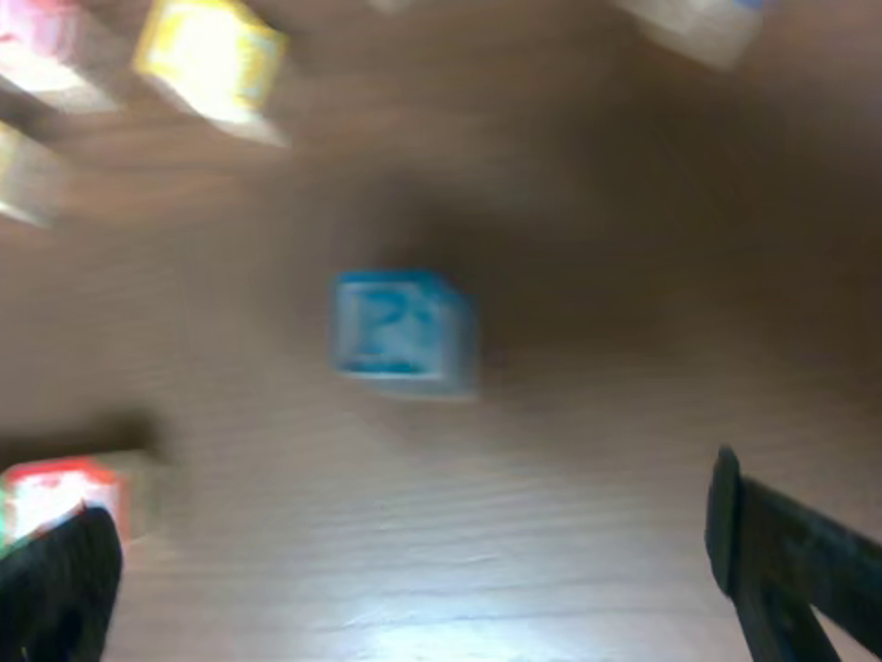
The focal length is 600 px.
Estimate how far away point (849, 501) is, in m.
0.17
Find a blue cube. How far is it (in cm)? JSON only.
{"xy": [405, 331], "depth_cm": 17.1}
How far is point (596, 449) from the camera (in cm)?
18.4
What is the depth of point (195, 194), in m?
0.22
